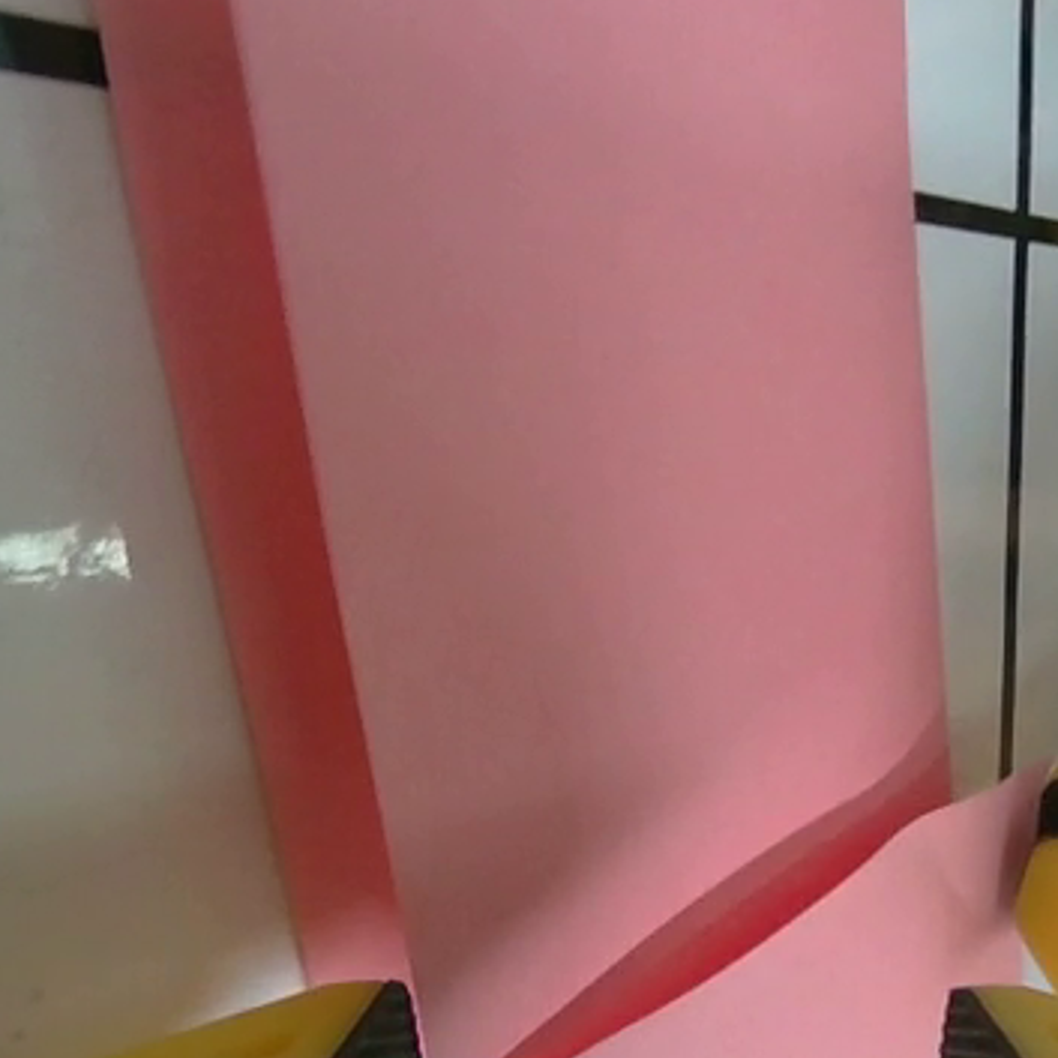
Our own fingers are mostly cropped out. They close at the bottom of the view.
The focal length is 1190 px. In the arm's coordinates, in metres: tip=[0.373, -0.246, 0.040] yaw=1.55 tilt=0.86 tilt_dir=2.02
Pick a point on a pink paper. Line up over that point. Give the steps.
Pink paper: at (585, 121)
Spot straight below the gripper: (462, 938)
Offset right in the picture: about 0.014 m
Offset up in the picture: about 0.078 m
Picture right, in the arm's axes = (cos(yaw), sin(yaw)) = (cos(1.55), sin(1.55)) = (0.021, 1.000)
Picture up, in the arm's axes = (-sin(yaw), cos(yaw)) = (-1.000, 0.021)
Move = offset right * picture right + offset up * picture up = 0.014 * (0.021, 1.000) + 0.078 * (-1.000, 0.021) = (-0.078, 0.016) m
Goal = tip + move = (0.373, -0.246) + (-0.078, 0.016) = (0.295, -0.230) m
Distance to move = sqrt((-0.078)^2 + 0.016^2) = 0.080 m
Lined up to begin with (within 0.02 m)? 0.080 >= 0.02, so no
